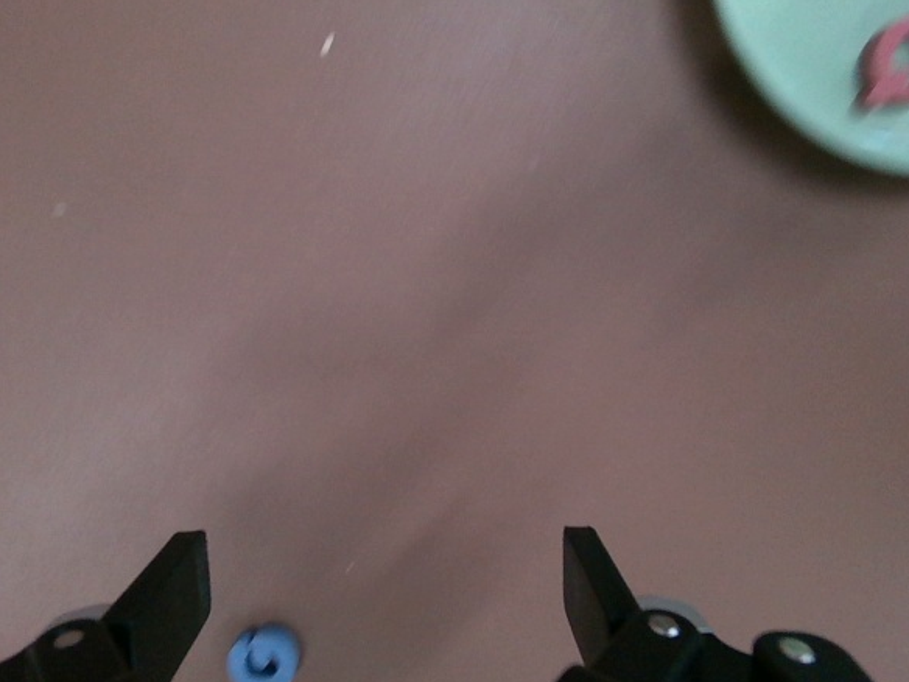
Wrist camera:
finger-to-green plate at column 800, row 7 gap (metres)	0.256
